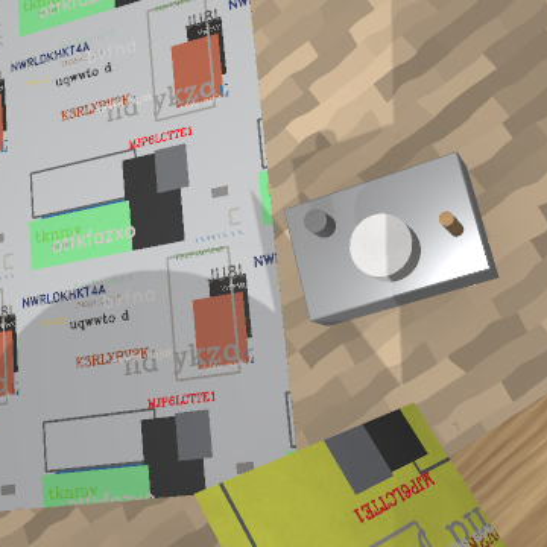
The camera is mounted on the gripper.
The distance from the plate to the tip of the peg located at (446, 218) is 20 mm.
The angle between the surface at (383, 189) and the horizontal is 0°.
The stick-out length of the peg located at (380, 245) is 14 mm.
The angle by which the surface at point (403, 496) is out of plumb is 27°.
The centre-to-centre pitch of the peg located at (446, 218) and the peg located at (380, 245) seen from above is 25 mm.
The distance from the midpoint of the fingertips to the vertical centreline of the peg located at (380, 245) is 74 mm.
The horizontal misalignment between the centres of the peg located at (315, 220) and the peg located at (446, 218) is 49 mm.
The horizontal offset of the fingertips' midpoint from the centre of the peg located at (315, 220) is 95 mm.
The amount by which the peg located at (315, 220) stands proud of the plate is 11 mm.
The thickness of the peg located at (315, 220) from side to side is 9 mm.
